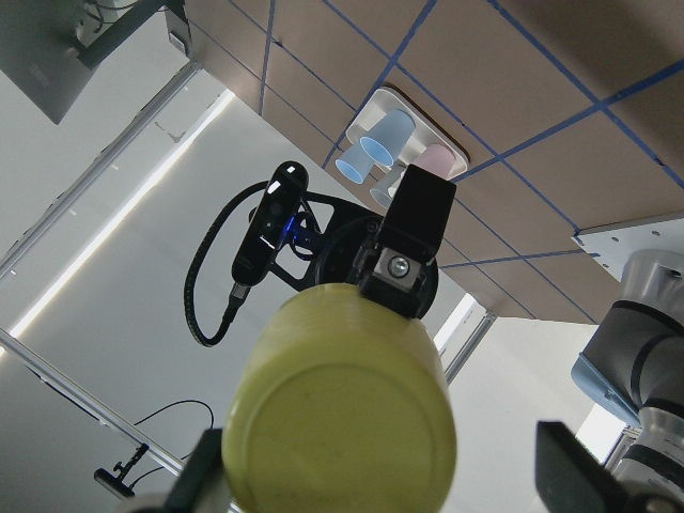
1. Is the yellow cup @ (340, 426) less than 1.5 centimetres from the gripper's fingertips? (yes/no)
No.
